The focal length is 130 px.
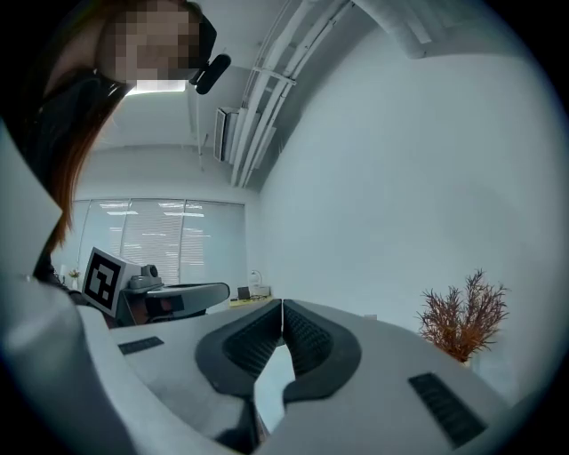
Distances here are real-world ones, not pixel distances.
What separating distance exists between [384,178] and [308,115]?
1.163 meters

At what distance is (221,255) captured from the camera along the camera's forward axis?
6.777 feet

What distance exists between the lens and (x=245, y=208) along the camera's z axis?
97.09 inches

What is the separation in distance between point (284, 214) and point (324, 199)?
2.154ft

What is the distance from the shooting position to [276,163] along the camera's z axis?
6.313ft

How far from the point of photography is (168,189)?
6.310 feet

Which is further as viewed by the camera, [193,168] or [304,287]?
[193,168]

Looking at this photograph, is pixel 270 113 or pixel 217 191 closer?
pixel 270 113

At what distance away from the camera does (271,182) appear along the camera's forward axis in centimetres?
206.0

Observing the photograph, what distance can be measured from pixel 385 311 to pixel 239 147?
2.286 meters

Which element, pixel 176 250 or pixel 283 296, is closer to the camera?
pixel 283 296

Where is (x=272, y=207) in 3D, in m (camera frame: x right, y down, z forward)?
(-0.172, -0.363, 1.933)

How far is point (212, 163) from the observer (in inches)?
95.28

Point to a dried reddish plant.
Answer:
[462,319]

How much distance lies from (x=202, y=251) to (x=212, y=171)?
162.1cm

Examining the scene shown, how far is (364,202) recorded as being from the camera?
65.0 centimetres

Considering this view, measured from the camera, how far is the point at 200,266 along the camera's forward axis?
1880 millimetres

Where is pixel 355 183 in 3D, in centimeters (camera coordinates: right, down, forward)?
(41.2, -28.4, 70.0)
